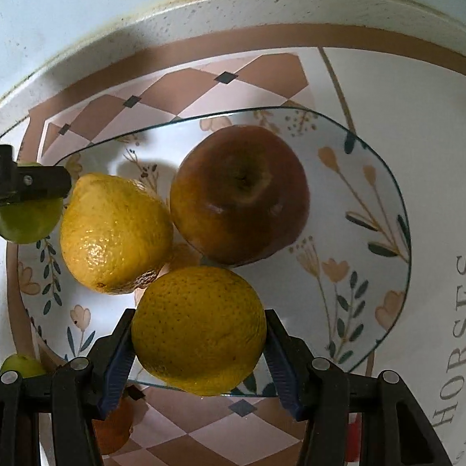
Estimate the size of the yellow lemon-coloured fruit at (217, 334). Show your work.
Actual size: about 5.1 cm
Edges: (138, 304), (262, 351)
Size in the image = sqrt((262 - 138)^2 + (351 - 304)^2) = 133 px
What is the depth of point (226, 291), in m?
0.09
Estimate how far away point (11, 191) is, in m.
0.07
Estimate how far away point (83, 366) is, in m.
0.07
